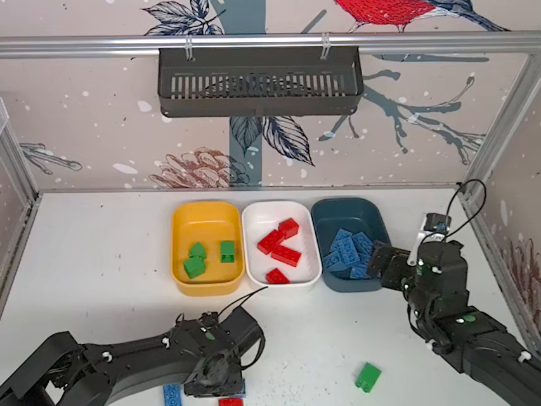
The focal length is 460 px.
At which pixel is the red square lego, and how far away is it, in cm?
(288, 228), 111.5 cm
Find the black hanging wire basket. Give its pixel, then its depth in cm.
(321, 87), 107.8 cm
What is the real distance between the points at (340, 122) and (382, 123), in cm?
10.2
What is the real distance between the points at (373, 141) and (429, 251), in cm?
57.9
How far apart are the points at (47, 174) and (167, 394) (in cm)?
69.5
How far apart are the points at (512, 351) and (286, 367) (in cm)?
44.1
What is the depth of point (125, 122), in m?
1.124
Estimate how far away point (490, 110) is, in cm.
109.4
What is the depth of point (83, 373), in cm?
49.4
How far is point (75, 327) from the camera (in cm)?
98.0
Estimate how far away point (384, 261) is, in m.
0.785
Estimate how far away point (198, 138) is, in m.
1.165
